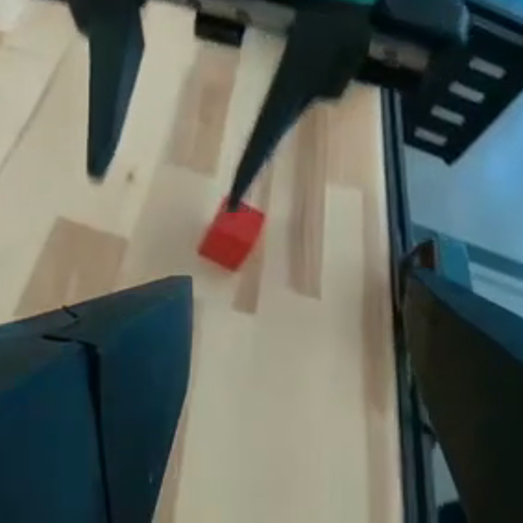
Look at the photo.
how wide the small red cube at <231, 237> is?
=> ~3.0 cm.
